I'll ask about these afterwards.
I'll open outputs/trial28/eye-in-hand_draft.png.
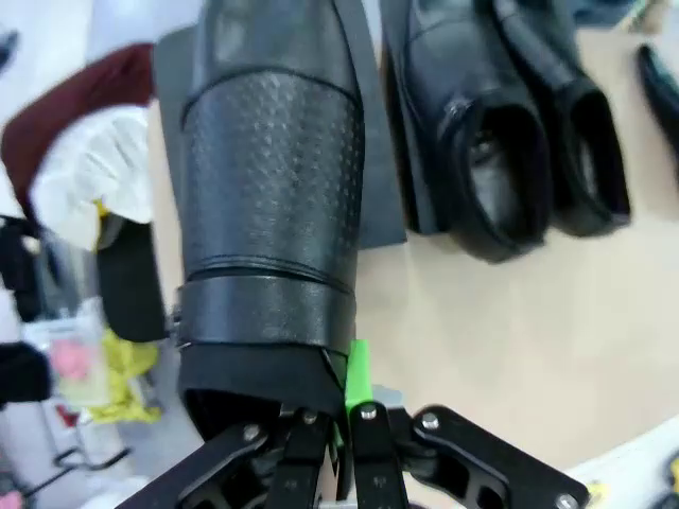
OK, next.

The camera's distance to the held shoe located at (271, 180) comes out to 4.7 inches.
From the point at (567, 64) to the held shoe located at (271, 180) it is 11.0 inches.
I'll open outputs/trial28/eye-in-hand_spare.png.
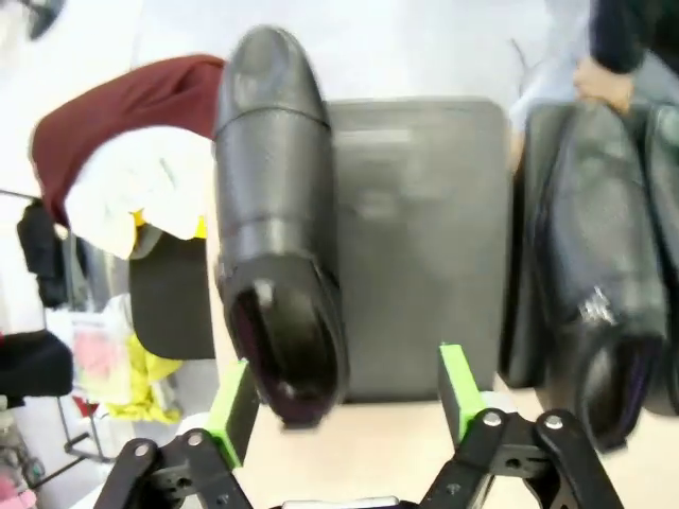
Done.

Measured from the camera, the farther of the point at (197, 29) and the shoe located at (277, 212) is the point at (197, 29).
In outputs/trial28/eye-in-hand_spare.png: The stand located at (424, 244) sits 11.2 inches from the camera.
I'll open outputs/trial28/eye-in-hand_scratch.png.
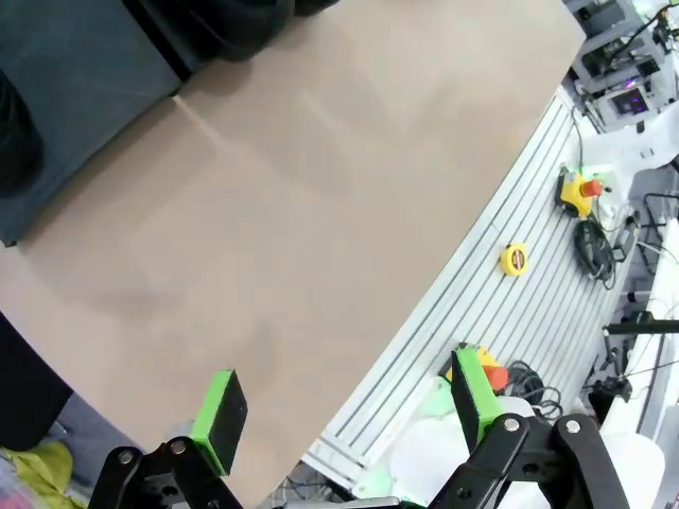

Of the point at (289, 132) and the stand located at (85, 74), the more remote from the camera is the point at (289, 132).
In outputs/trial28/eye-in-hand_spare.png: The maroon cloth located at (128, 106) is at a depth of 22.1 inches.
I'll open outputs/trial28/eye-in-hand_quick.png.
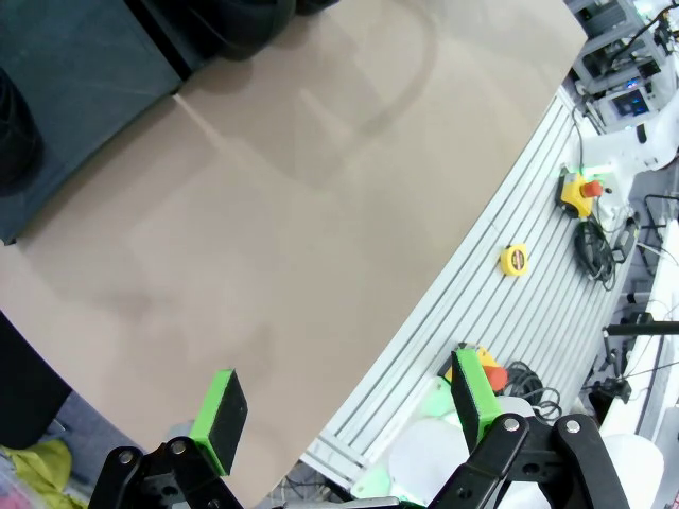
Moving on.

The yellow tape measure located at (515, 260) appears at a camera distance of 27.1 inches.
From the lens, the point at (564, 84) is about 82.2 inches away.
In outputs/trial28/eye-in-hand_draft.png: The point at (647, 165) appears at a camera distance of 16.1 inches.
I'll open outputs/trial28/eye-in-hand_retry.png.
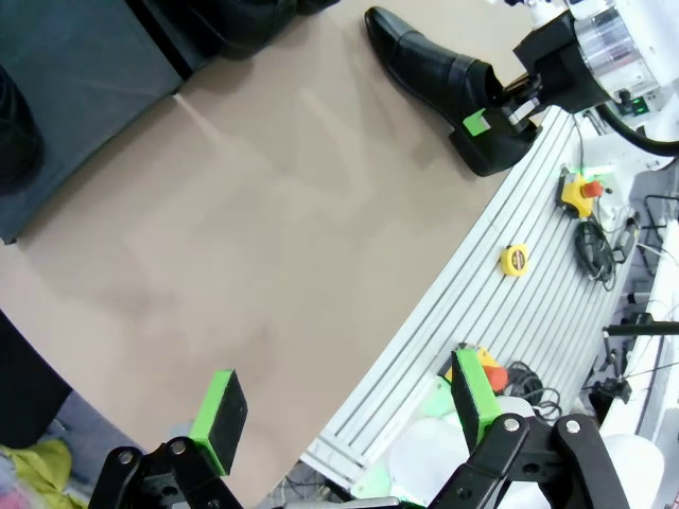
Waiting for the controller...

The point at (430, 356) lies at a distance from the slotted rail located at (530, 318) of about 10.7 inches.
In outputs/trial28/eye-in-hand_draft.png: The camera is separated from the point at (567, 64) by 9.8 inches.
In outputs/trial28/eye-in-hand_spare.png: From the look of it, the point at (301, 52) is 9.1 inches from the camera.
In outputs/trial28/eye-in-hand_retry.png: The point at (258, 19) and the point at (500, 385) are 22.7 inches apart.
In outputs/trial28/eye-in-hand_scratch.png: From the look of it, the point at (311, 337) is 15.6 inches from the camera.
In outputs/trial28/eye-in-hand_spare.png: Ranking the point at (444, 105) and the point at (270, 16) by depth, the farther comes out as the point at (270, 16).
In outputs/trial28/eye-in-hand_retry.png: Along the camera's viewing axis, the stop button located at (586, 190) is 28.4 inches out.
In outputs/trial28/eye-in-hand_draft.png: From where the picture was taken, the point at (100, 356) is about 47.1 inches away.
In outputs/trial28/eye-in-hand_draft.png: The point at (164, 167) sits 16.2 inches from the camera.
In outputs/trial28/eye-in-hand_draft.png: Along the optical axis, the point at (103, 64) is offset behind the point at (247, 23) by 17.9 inches.
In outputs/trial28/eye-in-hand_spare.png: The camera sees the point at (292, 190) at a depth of 8.5 inches.
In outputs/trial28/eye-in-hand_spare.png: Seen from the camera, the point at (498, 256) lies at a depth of 11.1 inches.
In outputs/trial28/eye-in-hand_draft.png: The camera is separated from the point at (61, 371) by 46.8 inches.
